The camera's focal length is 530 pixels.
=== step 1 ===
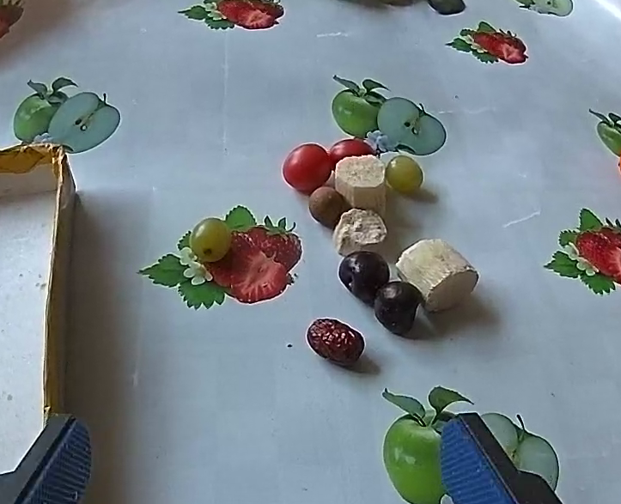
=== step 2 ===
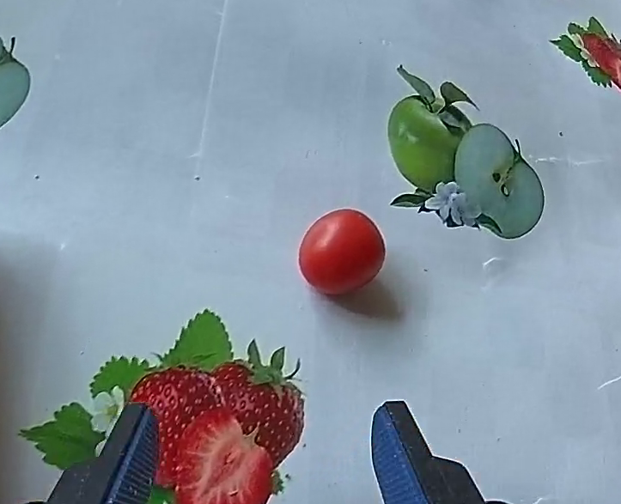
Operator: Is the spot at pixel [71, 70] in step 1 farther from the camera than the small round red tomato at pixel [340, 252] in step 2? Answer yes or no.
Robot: Yes.
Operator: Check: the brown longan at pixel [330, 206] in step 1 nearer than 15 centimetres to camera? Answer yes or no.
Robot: No.
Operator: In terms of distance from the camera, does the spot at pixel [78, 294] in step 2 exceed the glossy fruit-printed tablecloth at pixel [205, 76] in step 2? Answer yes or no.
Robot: No.
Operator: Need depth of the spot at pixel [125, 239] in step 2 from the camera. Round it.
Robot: 19 centimetres.
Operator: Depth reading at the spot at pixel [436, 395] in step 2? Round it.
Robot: 20 centimetres.
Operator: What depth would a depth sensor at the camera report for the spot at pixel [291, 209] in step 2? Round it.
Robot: 21 centimetres.
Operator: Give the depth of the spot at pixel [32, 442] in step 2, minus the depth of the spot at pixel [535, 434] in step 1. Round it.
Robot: -10 centimetres.
